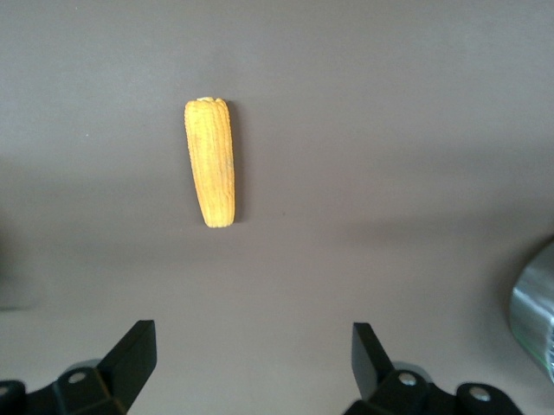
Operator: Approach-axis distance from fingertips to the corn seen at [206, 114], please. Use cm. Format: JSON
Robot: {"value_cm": 22.3}
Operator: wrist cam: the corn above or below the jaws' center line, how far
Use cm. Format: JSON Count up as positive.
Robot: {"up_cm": 13.9}
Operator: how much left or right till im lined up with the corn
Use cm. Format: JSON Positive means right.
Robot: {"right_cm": -6.7}
